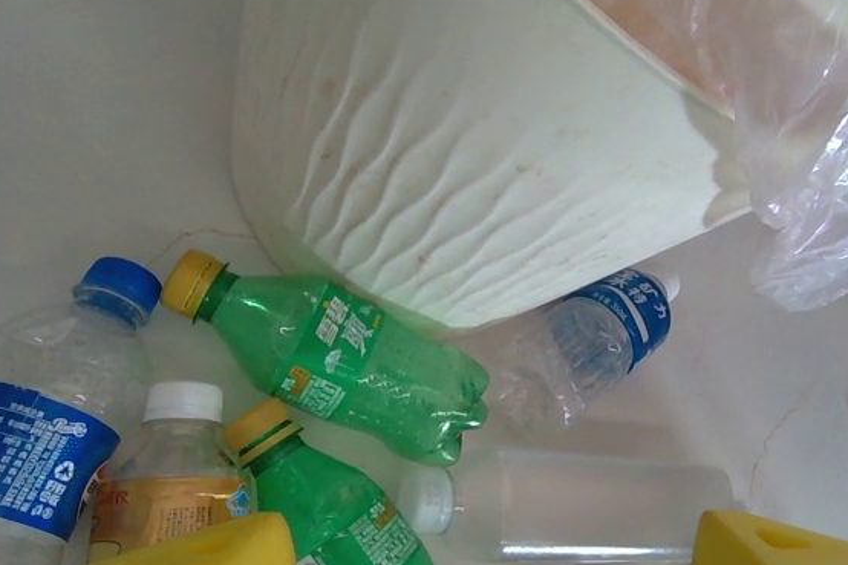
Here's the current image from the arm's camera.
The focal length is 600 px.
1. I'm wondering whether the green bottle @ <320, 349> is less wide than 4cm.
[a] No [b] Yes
a
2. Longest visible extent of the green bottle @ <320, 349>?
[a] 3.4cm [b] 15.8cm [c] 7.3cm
b
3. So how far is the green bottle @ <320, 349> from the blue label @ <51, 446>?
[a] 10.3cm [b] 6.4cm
a
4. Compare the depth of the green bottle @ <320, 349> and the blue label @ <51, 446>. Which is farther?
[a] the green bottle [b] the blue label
a
